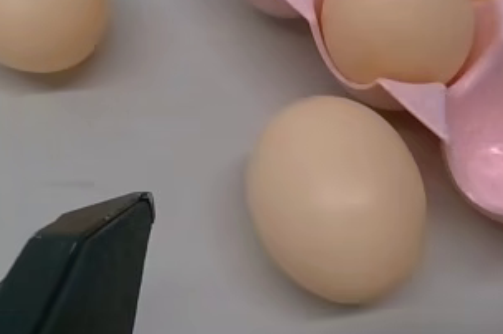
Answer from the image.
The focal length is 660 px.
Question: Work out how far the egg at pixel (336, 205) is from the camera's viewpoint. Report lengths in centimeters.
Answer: 13.0

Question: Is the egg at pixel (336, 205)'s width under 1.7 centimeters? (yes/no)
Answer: no

